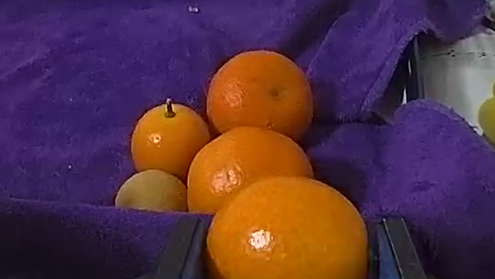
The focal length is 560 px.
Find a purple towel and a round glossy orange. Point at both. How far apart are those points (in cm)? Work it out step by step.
Purple towel: pixel (52, 52), depth: about 30.4 cm
Round glossy orange: pixel (245, 155), depth: about 17.5 cm
Difference in the image plane: about 13.0 cm
Depth difference = 30.4 - 17.5 = 12.9 cm
Total distance = sqrt(difference in the image plane^2 + depth difference^2) = sqrt(13.0^2 + 12.9^2) = 18.3 cm
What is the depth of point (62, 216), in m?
0.164
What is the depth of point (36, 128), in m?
0.250
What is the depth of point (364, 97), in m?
0.226
